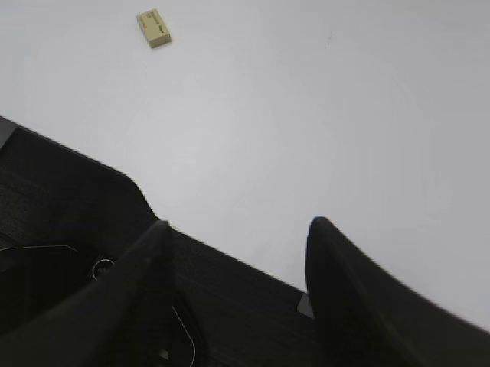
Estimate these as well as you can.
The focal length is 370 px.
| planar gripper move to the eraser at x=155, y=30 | left 7.6 centimeters, then up 4.5 centimeters |
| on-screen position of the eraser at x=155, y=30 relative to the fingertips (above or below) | above |
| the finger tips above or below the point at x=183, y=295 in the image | above |
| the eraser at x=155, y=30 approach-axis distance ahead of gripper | 27.7 centimeters |
